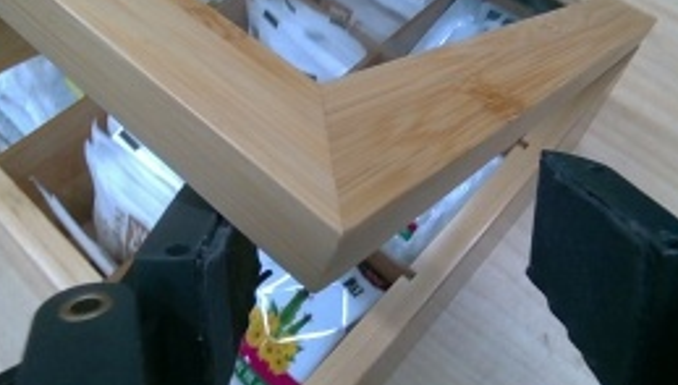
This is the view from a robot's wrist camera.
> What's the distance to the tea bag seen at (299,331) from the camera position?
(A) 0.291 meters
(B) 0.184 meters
(B)
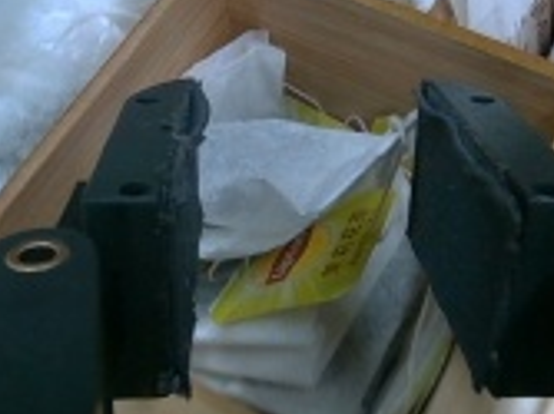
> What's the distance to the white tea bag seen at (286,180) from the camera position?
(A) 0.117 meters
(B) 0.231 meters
(A)
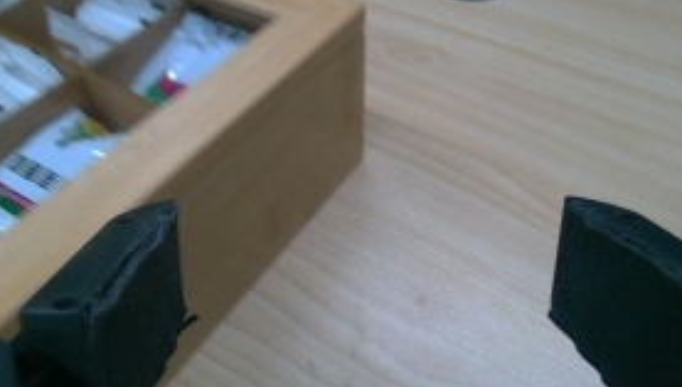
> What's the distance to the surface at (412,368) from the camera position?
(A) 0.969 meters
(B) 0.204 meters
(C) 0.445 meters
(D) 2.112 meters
(B)
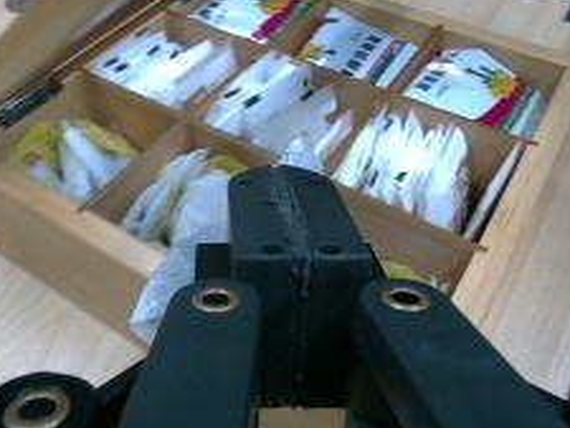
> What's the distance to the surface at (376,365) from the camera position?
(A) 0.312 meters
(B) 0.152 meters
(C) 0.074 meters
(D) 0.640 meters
(C)
